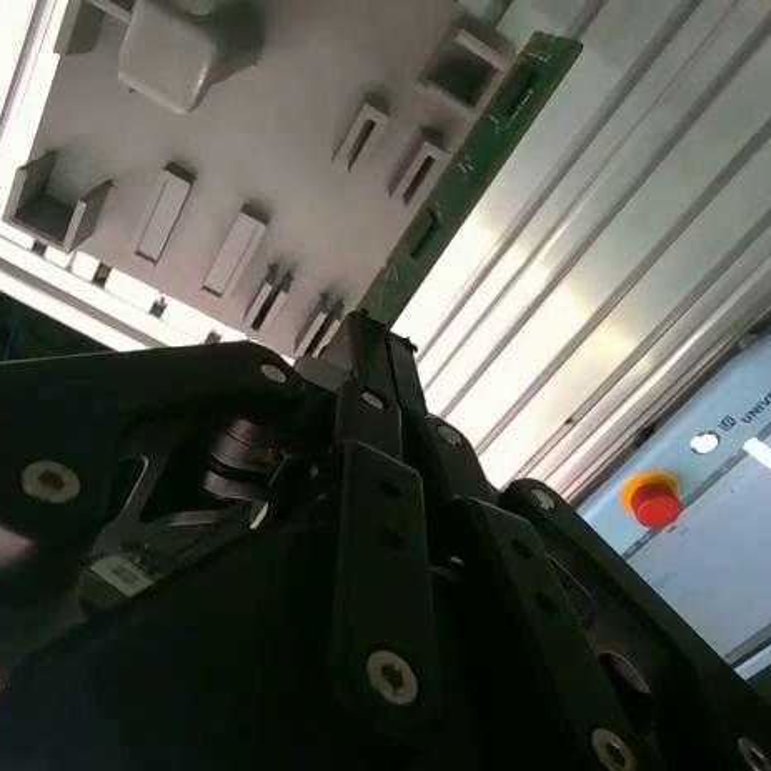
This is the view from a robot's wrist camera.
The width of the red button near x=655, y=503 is 2.8 centimeters.
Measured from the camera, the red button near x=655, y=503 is 42.2 centimeters away.
